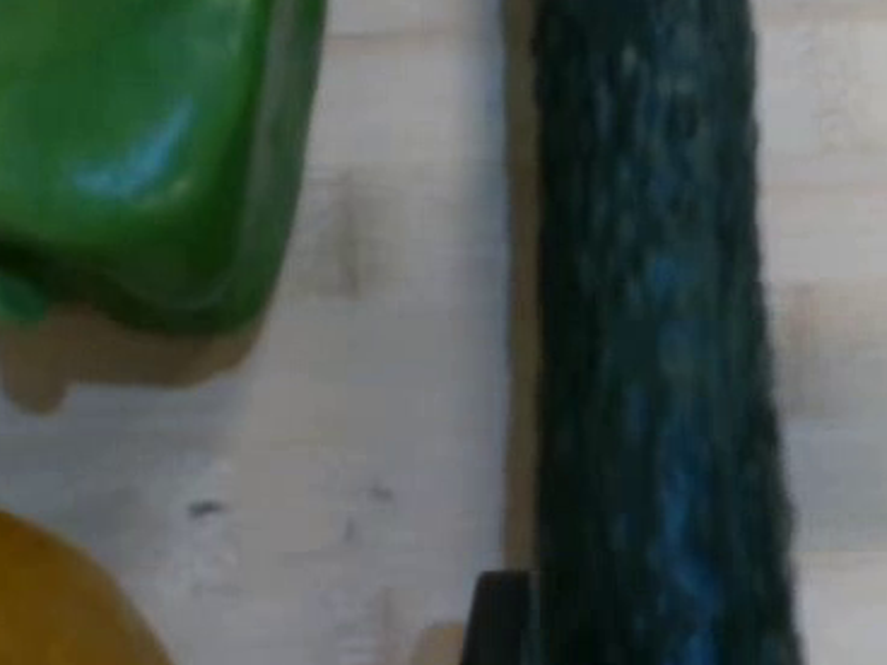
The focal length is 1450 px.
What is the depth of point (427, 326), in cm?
24.5
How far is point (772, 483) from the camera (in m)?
0.21
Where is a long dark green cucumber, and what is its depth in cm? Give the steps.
Location: (661, 509)
Endpoints: (542, 322), (763, 305)
Apparent size = √((763 - 542)² + (322 - 305)²) = 222 px
Actual size ≈ 3.3 cm
Distance from the camera = focal length × actual size / apparent size = 1450 × 3.3 / 222 = 21.6 cm
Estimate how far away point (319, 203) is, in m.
0.25
